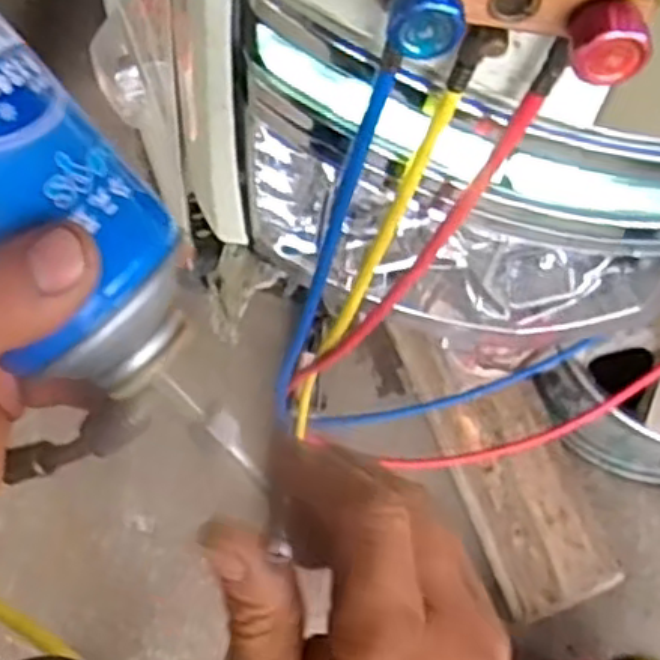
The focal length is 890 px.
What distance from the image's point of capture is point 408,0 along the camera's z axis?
15.67 inches

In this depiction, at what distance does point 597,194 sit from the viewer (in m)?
0.704

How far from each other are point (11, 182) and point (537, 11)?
0.301m

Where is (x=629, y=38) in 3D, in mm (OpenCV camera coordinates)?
(130, -128, 407)

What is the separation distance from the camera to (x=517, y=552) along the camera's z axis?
1341mm

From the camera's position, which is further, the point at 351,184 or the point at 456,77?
the point at 351,184

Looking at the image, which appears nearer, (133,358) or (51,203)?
(51,203)

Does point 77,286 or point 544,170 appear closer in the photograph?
point 77,286

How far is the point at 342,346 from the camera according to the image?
32.24 inches

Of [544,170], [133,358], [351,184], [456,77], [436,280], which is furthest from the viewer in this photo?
[436,280]

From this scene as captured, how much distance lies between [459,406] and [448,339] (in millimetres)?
630

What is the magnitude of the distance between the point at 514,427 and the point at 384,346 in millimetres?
266

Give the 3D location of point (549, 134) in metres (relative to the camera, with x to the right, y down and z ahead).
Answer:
(0.151, -0.136, 0.640)

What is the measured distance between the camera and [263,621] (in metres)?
0.252

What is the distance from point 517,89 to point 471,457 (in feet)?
2.963

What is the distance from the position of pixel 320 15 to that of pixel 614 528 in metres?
1.212

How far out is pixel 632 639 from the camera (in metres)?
1.428

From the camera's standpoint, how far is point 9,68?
0.213 meters

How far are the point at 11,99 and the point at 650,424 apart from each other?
1.317 meters

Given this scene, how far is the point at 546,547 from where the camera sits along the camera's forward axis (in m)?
1.317

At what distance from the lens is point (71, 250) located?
0.203 meters

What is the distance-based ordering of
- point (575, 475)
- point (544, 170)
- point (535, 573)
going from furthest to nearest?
point (575, 475), point (535, 573), point (544, 170)

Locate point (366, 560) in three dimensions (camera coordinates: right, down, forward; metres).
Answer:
(0.009, 0.063, 0.247)
